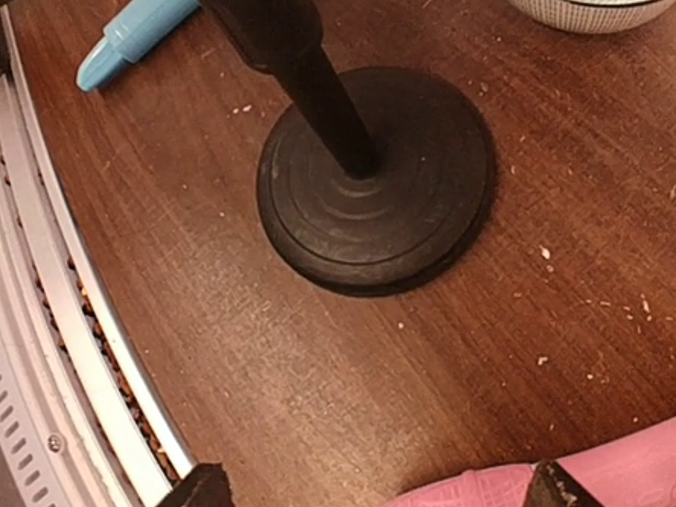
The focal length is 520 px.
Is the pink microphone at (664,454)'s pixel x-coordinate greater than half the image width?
yes
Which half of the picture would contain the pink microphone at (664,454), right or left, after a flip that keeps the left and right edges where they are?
right
